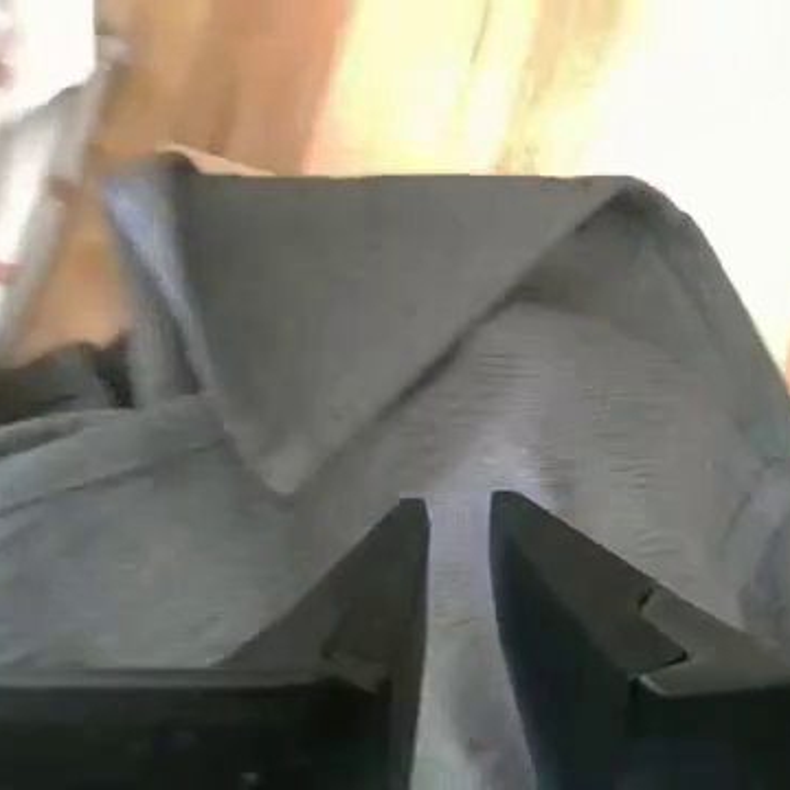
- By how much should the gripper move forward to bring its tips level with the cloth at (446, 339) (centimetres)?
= 9
